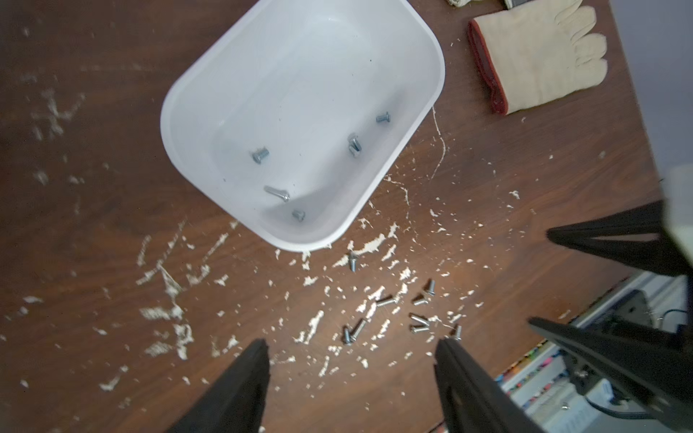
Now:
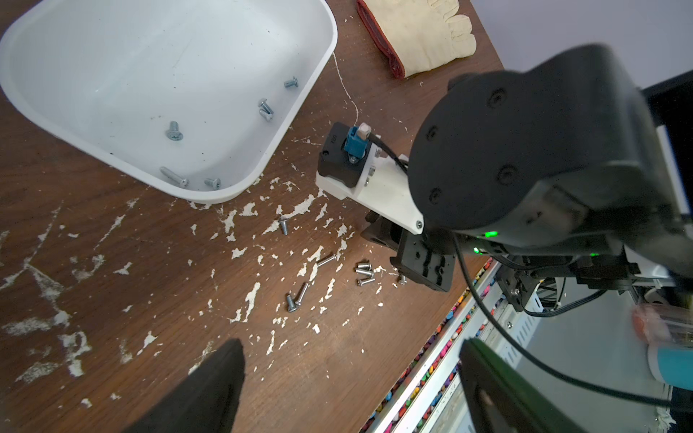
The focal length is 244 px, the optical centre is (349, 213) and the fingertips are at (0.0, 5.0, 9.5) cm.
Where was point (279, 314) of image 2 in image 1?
[335, 343]
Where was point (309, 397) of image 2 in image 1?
[348, 422]
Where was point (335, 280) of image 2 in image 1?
[390, 322]
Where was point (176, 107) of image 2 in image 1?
[276, 139]
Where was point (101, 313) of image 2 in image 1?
[202, 313]
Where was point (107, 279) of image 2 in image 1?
[209, 287]
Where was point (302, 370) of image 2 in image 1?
[346, 397]
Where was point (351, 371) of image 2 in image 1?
[388, 409]
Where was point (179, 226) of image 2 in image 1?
[266, 250]
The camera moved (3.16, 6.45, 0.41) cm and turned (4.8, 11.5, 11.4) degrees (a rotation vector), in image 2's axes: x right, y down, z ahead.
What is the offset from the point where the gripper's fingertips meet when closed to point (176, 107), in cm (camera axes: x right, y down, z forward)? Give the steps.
Match in image 1: (276, 139)
Lens distortion: small
With the camera's turn undone = (276, 139) rotated by (-4.8, -11.5, -11.4) degrees = (208, 177)
Disparity in y = 177 - 107 = 70 px
Pixels from centre = 177 - 213 = -36 px
Depth = (focal length × move down - pixels from centre × move ahead) / disparity = (244 × 6.45 - (-36) × 0.41) / 70 = (1573.8 - (-14.76)) / 70 = 1588.56 / 70 = 22.7 cm
Right of the camera ≈ -16.2 cm
Down from the camera ≈ -9.2 cm
From the fingertips = (right, down, depth) - fingertips = (-16.2, -9.2, 22.7) - (0.0, 5.0, 9.5) = (-16.2, -14.2, 13.2) cm
Is that point where the fingertips would close? no
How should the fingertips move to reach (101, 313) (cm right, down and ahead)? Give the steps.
Match in image 1: (202, 313)
Lens distortion: small
With the camera's turn undone = (202, 313) rotated by (-4.8, -11.5, -11.4) degrees = (147, 395)
Disparity in y = 395 - 313 = 82 px
Pixels from centre = 395 - 213 = 182 px
Depth = (focal length × move down - pixels from centre × move ahead) / disparity = (244 × 6.45 - 182 × 0.41) / 82 = (1573.8 - 74.62) / 82 = 1499.18 / 82 = 18.3 cm
Right of the camera ≈ -18.8 cm
Down from the camera ≈ 7.1 cm
From the fingertips = (right, down, depth) - fingertips = (-18.8, 7.1, 18.3) - (0.0, 5.0, 9.5) = (-18.8, 2.1, 8.8) cm
Is that point where the fingertips would close? no
